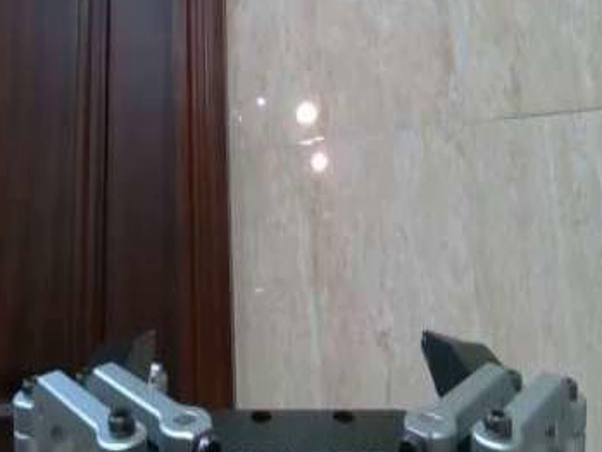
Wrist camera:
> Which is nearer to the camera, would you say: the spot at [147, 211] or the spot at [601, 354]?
spot at [601, 354]
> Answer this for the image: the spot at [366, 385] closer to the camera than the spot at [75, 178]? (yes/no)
yes
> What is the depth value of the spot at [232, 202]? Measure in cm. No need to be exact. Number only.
61
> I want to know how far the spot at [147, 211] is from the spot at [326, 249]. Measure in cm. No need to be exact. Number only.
26
